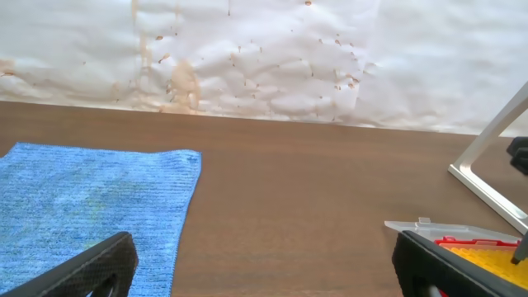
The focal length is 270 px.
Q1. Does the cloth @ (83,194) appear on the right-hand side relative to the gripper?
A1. no

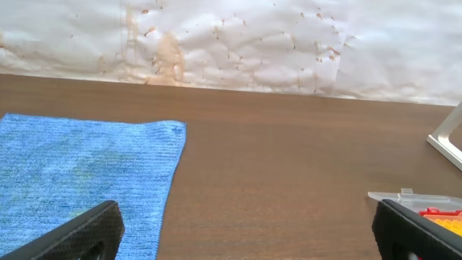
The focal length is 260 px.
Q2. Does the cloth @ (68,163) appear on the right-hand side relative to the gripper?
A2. no

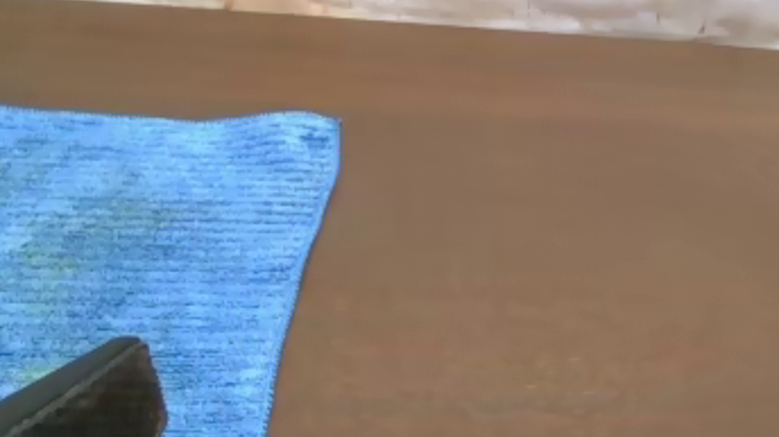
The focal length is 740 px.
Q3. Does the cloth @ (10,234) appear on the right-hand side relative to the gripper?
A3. no

